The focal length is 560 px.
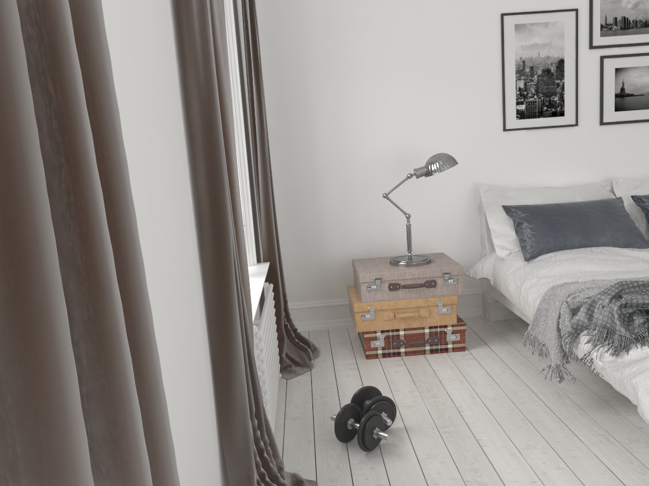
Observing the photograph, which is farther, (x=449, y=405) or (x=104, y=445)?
(x=449, y=405)

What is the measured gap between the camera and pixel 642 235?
11.6ft

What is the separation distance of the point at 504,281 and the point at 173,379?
268 centimetres

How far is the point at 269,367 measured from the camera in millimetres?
2581

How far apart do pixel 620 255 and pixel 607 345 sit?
1.20 meters

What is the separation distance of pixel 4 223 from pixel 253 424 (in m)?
1.74

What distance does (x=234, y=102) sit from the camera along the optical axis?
316cm

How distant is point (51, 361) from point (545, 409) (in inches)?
110

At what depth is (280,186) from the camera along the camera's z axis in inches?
160

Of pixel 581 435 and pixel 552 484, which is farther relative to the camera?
pixel 581 435

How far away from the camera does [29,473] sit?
1.09 ft

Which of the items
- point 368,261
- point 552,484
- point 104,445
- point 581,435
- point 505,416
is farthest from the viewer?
point 368,261

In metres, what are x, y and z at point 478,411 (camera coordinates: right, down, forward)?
(0.76, 0.83, 2.76)

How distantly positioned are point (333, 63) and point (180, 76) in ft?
8.26

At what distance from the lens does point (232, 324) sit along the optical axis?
171cm

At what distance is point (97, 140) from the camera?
459 mm

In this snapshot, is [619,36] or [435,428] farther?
[619,36]

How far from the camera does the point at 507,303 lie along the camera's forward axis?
3699 millimetres

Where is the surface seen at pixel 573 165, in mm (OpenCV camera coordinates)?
(1830, -570, 4123)

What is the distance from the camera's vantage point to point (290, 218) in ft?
13.4

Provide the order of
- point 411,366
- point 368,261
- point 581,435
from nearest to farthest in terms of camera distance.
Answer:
point 581,435, point 411,366, point 368,261

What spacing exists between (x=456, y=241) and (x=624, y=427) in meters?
1.89

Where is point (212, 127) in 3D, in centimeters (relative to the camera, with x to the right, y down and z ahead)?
(-32, -33, 162)
